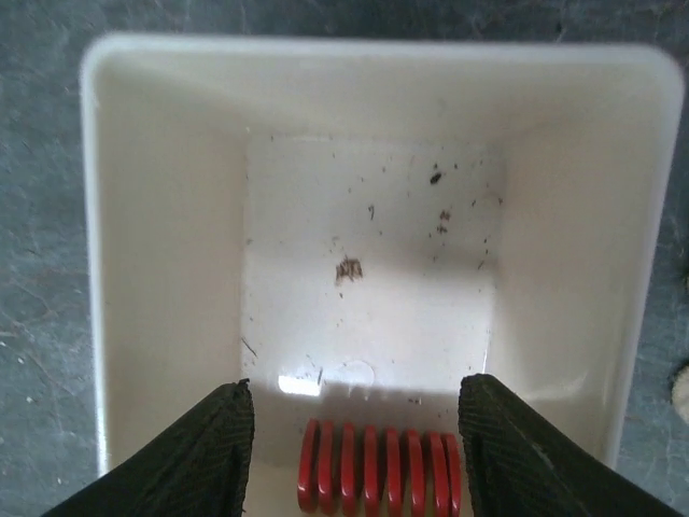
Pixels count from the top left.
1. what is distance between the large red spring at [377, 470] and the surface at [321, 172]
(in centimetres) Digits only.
10.3
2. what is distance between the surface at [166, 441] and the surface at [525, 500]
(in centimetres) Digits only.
5.7
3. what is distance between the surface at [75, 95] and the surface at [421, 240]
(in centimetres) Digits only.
13.8
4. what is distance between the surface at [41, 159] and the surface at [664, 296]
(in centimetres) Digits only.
23.4
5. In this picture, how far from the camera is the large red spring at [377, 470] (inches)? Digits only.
5.7
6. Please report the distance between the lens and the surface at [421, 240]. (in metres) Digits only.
0.148
